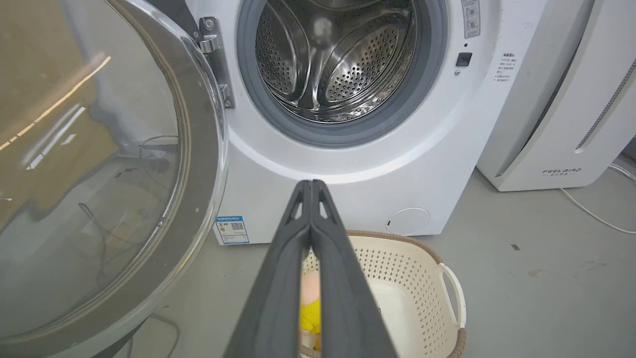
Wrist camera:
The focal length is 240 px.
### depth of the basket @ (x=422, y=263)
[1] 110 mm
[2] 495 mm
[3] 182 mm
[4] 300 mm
2

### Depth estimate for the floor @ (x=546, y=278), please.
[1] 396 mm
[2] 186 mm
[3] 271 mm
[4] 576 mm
4

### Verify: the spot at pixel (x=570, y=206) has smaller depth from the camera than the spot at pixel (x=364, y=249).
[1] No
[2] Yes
1

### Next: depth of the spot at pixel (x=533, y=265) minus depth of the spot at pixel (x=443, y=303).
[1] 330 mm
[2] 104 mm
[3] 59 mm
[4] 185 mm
4

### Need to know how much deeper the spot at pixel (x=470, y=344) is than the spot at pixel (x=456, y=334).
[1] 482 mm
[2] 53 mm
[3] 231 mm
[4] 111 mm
4

